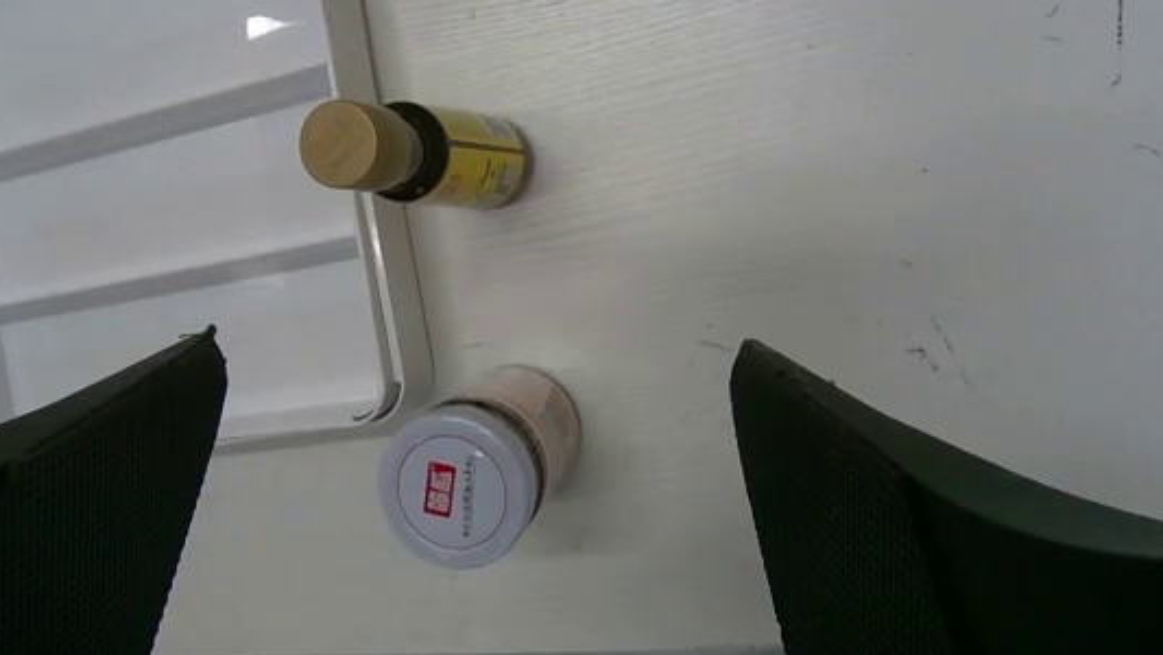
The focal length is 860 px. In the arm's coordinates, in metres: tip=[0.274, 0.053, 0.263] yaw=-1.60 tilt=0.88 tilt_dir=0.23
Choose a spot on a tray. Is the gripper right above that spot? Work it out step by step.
Tray: at (114, 75)
Spot straight below the gripper: (660, 268)
Error right in the image ~ -0.294 m
Error up in the image ~ 0.098 m
Image right, in the arm's axes = (cos(yaw), sin(yaw)) = (cos(-1.60), sin(-1.60)) = (-0.029, -1.000)
Image up, in the arm's axes = (-sin(yaw), cos(yaw)) = (1.000, -0.029)
Move = error right * image right + error up * image up = -0.294 * (-0.029, -1.000) + 0.098 * (1.000, -0.029) = (0.107, 0.291) m
New position = tip + move = (0.274, 0.053) + (0.107, 0.291) = (0.381, 0.344) m
Length of the move = sqrt(0.107**2 + 0.291**2) = 0.310 m
Lined up (within 0.02 m)? 0.310 >= 0.02, so no
